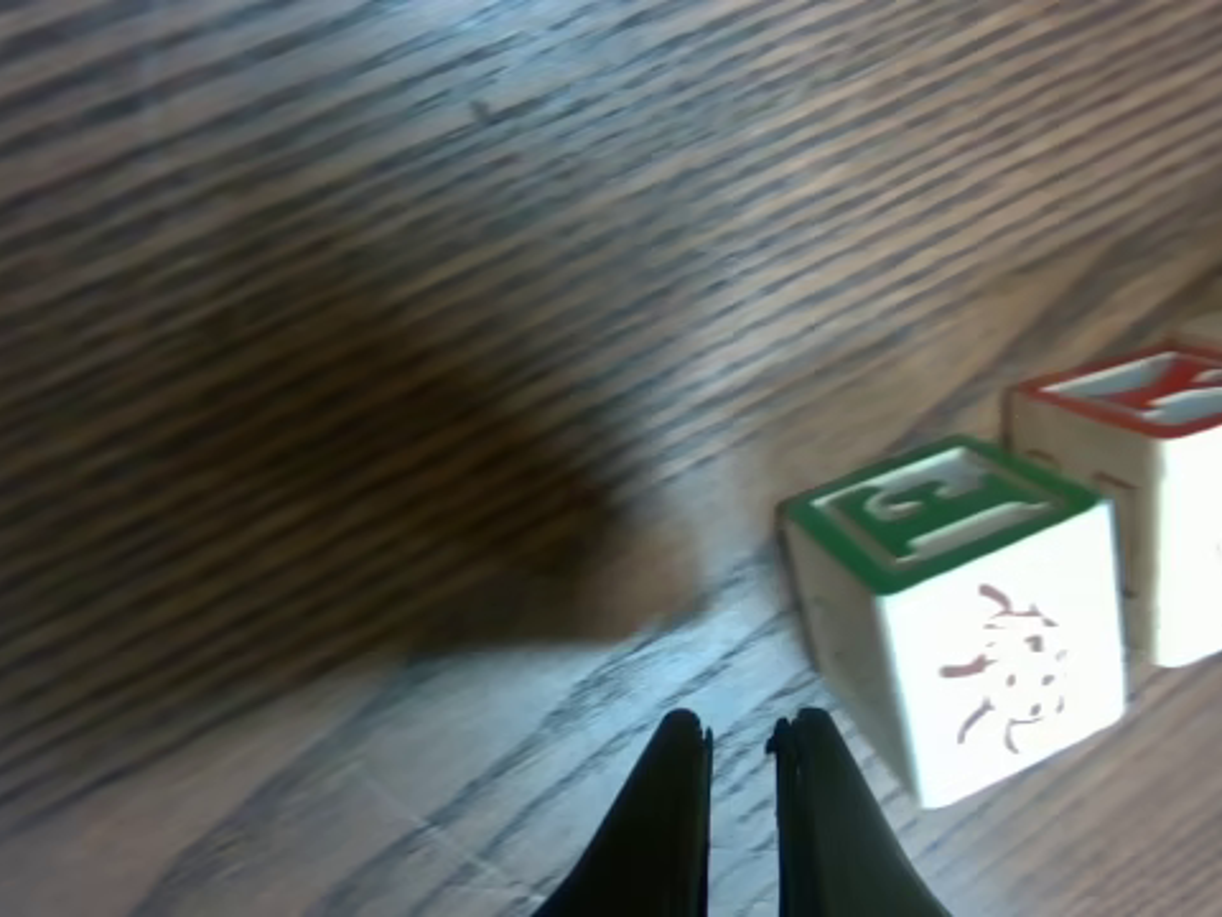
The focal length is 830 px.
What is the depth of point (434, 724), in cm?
10.6
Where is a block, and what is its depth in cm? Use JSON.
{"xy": [950, 546], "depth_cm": 9.1}
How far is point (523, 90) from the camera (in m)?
0.088
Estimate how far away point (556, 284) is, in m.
0.095
